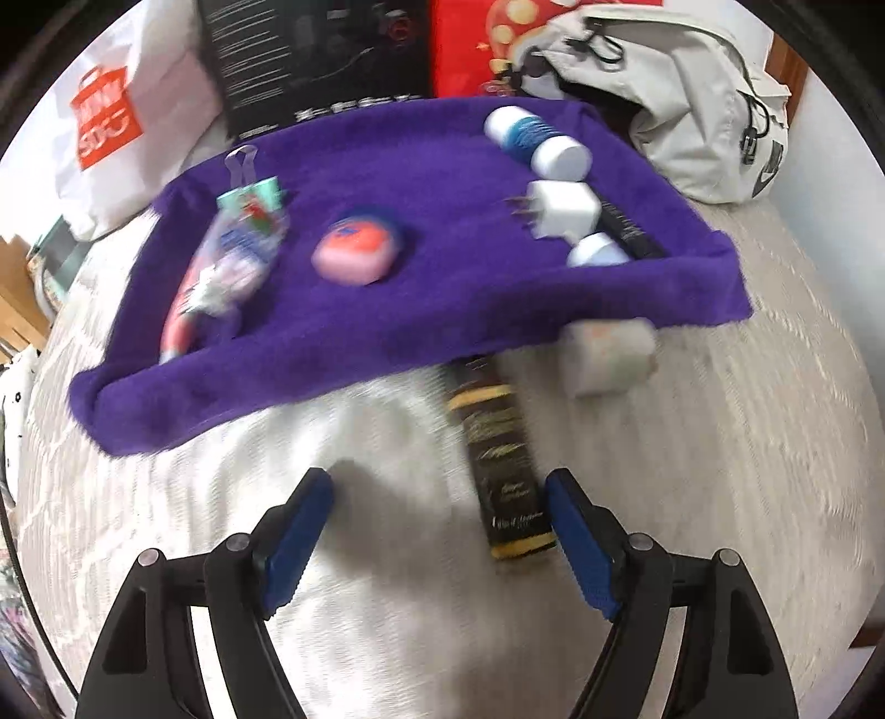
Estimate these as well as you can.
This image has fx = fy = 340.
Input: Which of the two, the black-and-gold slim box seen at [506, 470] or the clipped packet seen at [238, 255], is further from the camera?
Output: Probably the clipped packet.
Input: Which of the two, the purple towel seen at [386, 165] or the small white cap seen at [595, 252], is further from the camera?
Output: Probably the purple towel.
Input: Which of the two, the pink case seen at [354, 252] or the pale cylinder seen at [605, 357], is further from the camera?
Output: Probably the pink case.
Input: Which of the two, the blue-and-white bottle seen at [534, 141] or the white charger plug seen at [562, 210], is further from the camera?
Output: Probably the blue-and-white bottle.
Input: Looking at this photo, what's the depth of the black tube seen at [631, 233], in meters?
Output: 0.154 meters, roughly.
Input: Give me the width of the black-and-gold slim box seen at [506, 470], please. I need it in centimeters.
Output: My estimate is 2.2 centimeters.
